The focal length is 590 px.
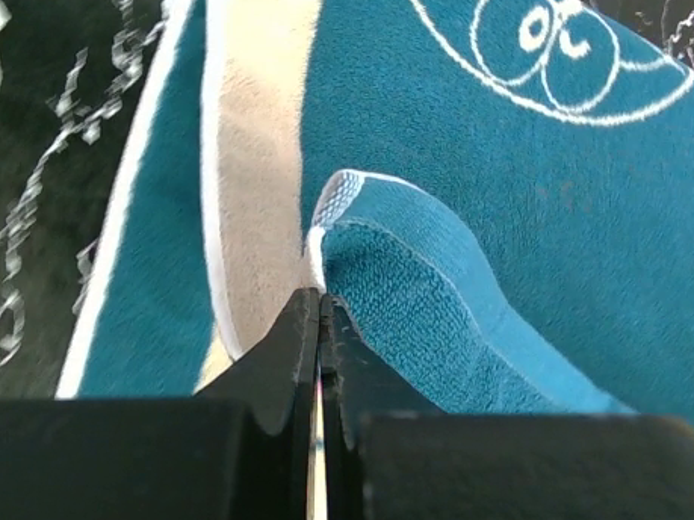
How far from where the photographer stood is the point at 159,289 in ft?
0.763

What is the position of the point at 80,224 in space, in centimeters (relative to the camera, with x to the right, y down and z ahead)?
(-10.2, -1.4, 22.2)

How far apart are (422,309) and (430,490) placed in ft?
0.455

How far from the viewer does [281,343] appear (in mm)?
107

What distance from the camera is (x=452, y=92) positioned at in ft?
0.960

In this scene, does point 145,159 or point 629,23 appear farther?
point 629,23

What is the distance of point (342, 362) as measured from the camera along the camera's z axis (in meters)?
0.098

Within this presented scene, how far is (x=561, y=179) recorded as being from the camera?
1.070 feet

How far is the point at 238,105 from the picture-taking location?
23.7 cm

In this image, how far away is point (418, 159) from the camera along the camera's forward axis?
285 millimetres

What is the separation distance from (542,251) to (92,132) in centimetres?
23.0

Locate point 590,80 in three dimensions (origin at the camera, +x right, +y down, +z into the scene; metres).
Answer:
(0.139, -0.103, 0.336)

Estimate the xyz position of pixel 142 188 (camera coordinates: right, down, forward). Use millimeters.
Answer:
(-81, -28, 230)

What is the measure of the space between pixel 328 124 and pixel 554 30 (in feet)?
0.501

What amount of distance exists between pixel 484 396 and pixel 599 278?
18.2cm

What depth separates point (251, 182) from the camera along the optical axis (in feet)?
0.769

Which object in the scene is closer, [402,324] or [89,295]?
[402,324]

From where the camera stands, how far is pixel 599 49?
34.1 centimetres

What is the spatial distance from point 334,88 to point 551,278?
158 millimetres

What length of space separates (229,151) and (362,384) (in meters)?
0.163

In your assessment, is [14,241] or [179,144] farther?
[179,144]

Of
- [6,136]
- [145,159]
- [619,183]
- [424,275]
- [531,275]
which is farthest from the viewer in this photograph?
[619,183]

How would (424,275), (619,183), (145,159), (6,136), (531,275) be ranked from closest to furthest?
(424,275), (6,136), (145,159), (531,275), (619,183)
